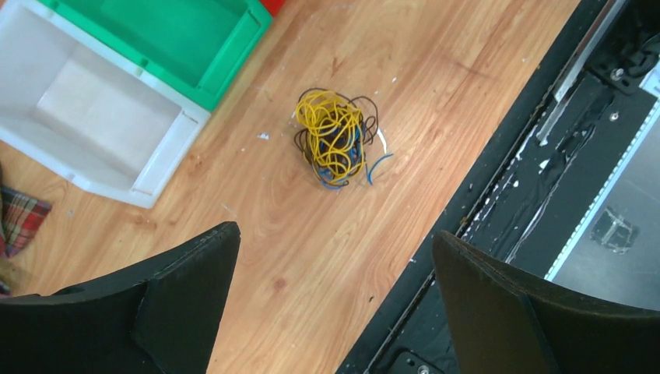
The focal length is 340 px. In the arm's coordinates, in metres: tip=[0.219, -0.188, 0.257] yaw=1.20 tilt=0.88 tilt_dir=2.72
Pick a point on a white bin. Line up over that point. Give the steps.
White bin: at (95, 118)
Where the gripper would land: (324, 208)
Offset right in the image ≈ -0.256 m
Offset up in the image ≈ 0.097 m
Image right, in the arm's axes = (cos(yaw), sin(yaw)) = (cos(1.20), sin(1.20)) = (0.362, 0.932)
Image up, in the arm's axes = (-sin(yaw), cos(yaw)) = (-0.932, 0.362)
Move = offset right * image right + offset up * image up = -0.256 * (0.362, 0.932) + 0.097 * (-0.932, 0.362) = (-0.183, -0.203) m
Target = tip + move = (0.219, -0.188) + (-0.183, -0.203) = (0.036, -0.391) m
Distance to move = sqrt((-0.183)^2 + (-0.203)^2) = 0.273 m
Lined up to begin with (within 0.02 m)? 0.273 >= 0.02, so no
